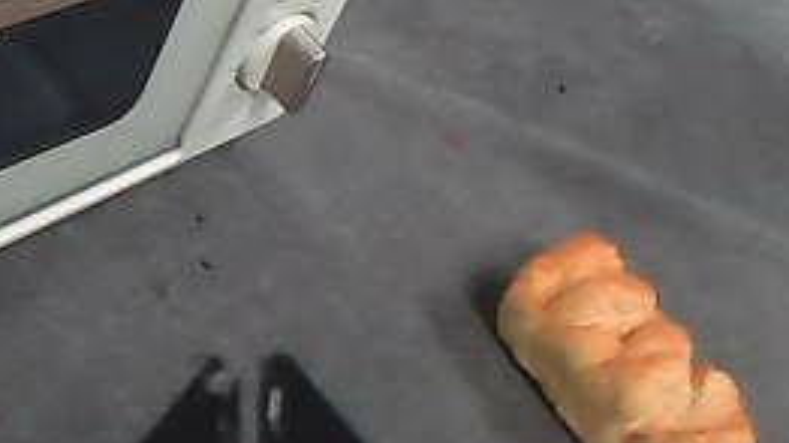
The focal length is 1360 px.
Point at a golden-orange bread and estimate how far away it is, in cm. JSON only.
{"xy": [627, 363], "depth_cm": 50.7}
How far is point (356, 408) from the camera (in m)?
0.504
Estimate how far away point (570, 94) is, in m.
0.688
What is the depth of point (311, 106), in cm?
61.3
